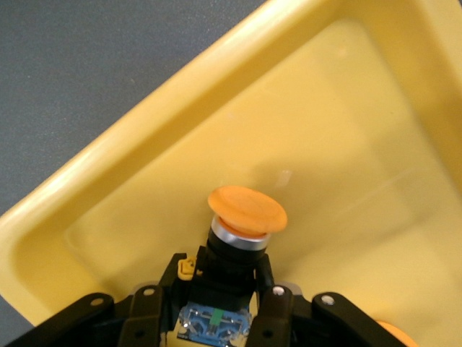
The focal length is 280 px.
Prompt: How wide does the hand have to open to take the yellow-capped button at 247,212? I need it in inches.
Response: Approx. 1.5 inches.

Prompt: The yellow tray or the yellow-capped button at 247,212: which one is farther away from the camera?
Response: The yellow tray.

